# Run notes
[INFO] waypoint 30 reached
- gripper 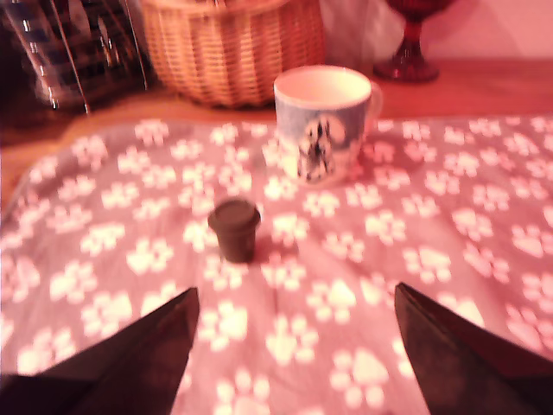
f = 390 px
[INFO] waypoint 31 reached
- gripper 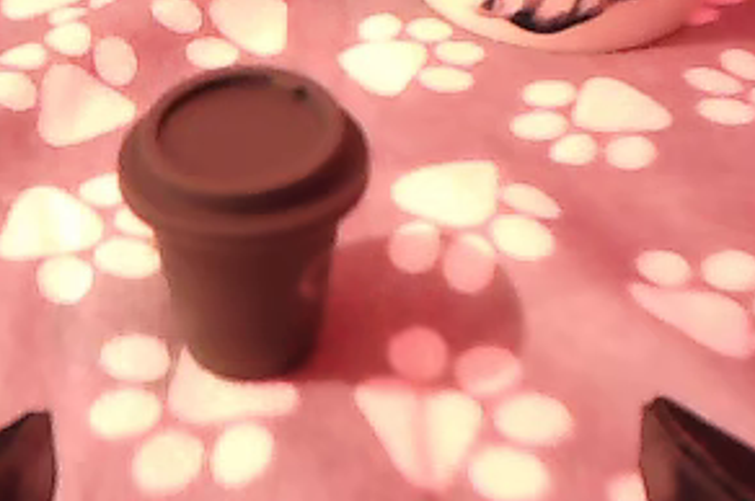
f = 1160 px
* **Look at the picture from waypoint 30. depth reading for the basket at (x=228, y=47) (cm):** 42.3
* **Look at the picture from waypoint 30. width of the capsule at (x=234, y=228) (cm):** 3.2
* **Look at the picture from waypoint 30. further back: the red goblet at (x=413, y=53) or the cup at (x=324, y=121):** red goblet
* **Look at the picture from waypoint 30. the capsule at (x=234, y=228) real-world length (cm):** 4.7
